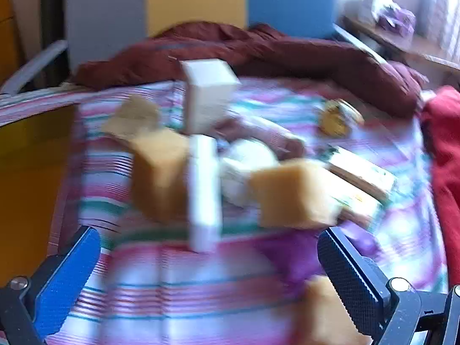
nearer item, the white slim box vs the maroon blanket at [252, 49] = white slim box
the tall white carton breadth (cm) = 6
nearer the camera, the purple wrapper or the yellow sponge block = yellow sponge block
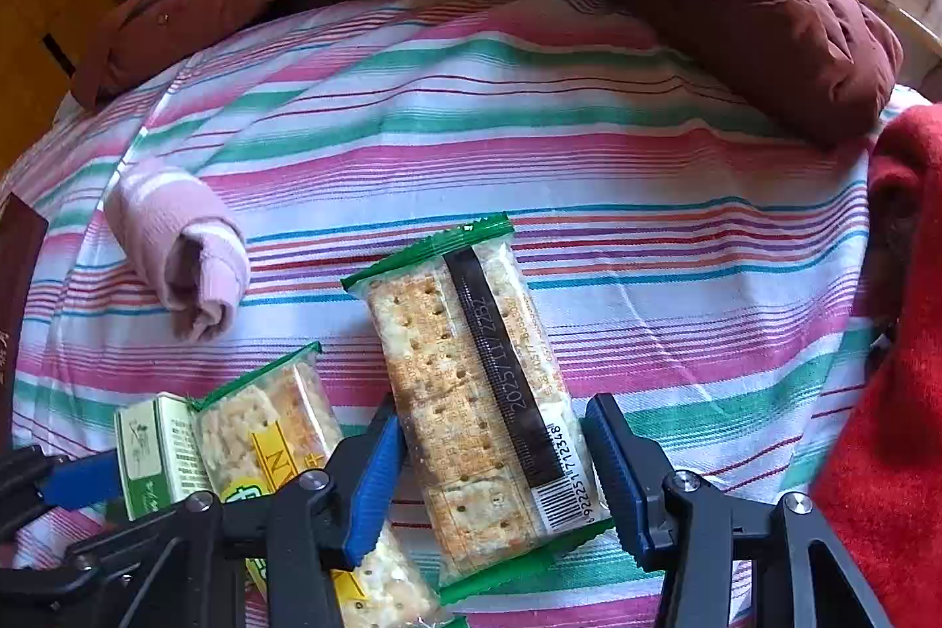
the cracker pack breadth (cm) = 5
